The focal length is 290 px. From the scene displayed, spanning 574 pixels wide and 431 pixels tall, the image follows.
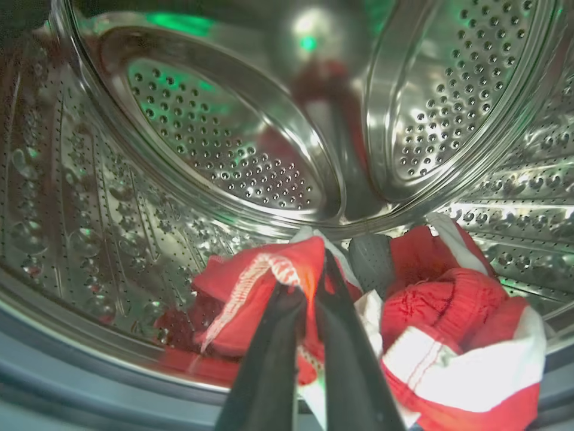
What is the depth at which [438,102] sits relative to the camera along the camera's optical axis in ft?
1.066

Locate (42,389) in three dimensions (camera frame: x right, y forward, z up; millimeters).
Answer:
(-123, 145, -88)

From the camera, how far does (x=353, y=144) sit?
1.208ft

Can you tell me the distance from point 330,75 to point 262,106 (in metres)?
0.090

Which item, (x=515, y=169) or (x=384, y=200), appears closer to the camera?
(x=515, y=169)

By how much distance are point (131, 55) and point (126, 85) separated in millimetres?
36

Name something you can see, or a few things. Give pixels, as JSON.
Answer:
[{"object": "clothes", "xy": [453, 334]}, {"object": "perforated drum", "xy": [214, 149]}]

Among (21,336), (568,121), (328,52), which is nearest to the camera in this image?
(21,336)

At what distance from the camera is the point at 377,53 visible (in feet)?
1.020

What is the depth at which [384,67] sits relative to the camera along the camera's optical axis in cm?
32.0

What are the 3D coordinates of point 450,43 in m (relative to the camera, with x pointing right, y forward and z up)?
(0.172, 0.297, 0.182)

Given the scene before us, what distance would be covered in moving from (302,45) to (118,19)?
0.642 feet

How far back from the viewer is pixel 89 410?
151mm

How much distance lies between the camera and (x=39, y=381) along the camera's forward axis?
5.75 inches

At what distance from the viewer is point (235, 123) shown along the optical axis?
37.7 centimetres

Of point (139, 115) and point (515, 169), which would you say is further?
point (139, 115)

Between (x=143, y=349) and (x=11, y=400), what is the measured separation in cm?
6.8

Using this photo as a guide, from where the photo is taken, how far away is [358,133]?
36.1cm
